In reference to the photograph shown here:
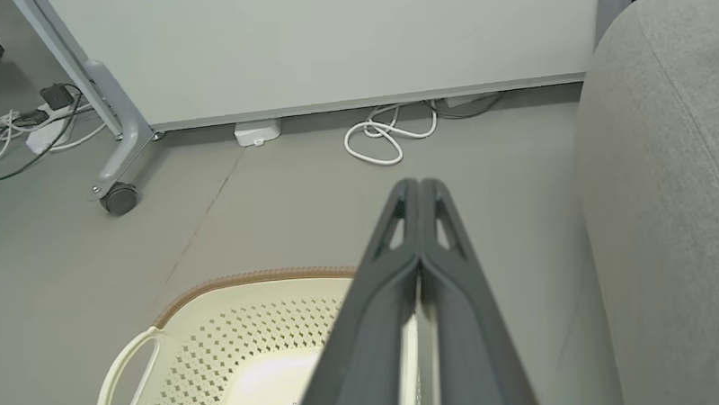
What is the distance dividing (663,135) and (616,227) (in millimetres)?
96

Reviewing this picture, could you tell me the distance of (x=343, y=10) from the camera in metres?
0.724

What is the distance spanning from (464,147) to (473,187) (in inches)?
4.25

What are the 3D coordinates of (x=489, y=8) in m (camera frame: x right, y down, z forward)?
(0.210, -0.318, 0.676)

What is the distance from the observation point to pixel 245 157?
3.131 feet

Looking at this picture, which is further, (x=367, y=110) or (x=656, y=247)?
(x=367, y=110)

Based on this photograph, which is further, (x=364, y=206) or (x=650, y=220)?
(x=364, y=206)

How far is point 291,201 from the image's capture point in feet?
2.709

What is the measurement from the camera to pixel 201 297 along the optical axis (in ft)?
1.722

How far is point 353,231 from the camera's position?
0.732m

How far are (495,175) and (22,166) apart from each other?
3.783 feet

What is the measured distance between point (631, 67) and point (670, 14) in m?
0.061

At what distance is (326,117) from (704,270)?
83.9 centimetres

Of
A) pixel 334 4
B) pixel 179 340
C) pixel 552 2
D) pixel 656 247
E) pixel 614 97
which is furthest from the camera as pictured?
pixel 334 4

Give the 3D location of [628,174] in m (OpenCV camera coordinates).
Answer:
(0.209, -0.021, 0.315)

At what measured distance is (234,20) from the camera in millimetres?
774

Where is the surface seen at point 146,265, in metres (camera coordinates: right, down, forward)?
(-0.361, 0.106, 0.810)

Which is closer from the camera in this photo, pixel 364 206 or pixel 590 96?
pixel 590 96

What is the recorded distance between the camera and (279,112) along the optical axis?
915mm

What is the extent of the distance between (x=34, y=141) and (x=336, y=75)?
0.905 m

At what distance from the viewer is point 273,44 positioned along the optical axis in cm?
79.6

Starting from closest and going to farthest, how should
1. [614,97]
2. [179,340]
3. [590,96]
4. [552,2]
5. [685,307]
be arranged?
[685,307] < [614,97] < [590,96] < [179,340] < [552,2]

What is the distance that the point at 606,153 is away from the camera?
0.368m
